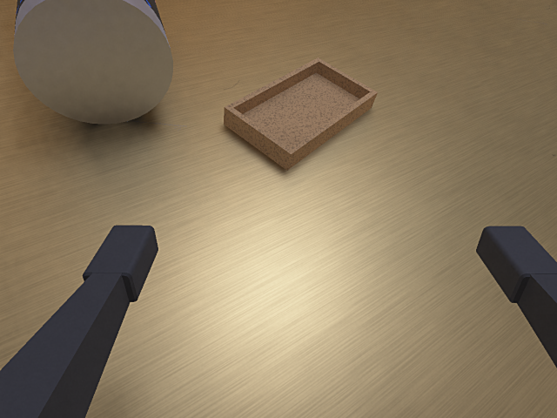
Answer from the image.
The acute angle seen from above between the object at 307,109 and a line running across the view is 49 degrees.
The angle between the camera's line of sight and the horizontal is 50 degrees.
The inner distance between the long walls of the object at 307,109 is 4.0 cm.
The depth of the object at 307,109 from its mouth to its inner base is 0.8 cm.
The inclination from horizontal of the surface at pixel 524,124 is 0 degrees.
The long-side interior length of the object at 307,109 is 7.7 cm.
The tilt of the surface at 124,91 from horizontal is 90 degrees.
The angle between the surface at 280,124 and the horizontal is 0 degrees.
